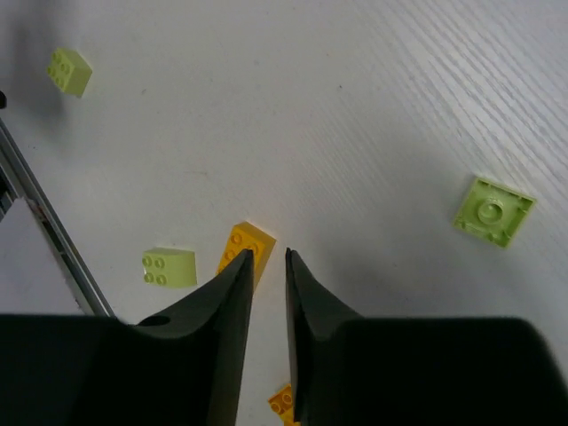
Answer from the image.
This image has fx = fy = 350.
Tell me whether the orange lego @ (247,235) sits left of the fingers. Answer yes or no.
yes

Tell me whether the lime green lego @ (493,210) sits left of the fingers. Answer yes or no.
no

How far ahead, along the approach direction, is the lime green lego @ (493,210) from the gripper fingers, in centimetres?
about 4.6 cm

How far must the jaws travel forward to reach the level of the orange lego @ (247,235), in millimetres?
about 79 mm

